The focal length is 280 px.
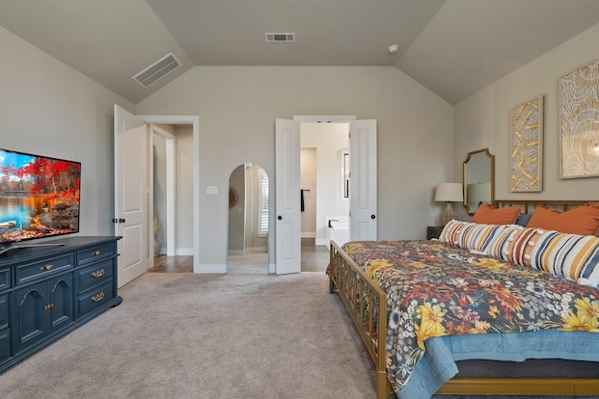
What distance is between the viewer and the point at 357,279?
86.4 inches

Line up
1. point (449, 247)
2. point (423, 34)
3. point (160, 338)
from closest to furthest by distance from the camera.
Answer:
point (160, 338) → point (449, 247) → point (423, 34)

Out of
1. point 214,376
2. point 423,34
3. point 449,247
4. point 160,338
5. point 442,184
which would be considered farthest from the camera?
point 442,184

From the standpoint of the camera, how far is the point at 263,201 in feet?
14.5

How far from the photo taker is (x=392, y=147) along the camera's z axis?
4.43 meters

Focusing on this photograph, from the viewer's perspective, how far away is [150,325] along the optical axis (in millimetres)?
2532

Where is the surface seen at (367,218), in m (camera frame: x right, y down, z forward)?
(1.03, 0.29, 4.24)

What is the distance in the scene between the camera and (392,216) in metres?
4.42

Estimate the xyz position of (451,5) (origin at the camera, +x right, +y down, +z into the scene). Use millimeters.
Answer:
(1543, -1968, 2842)

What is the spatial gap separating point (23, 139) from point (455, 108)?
536 centimetres

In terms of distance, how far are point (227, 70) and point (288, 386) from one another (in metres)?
4.27

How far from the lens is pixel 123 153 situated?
3633 mm

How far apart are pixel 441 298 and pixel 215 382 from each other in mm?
1456

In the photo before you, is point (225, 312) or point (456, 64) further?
point (456, 64)

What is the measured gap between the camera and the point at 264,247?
4472 mm

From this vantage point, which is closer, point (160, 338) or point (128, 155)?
point (160, 338)

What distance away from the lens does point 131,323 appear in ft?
8.42

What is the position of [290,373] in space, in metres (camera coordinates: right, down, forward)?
(-0.06, 1.15, 1.84)

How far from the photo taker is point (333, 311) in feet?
9.23

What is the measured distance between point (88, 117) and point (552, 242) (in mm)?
4724

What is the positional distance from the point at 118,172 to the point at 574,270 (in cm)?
444

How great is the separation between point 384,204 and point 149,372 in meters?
3.64

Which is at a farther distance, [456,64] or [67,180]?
[456,64]
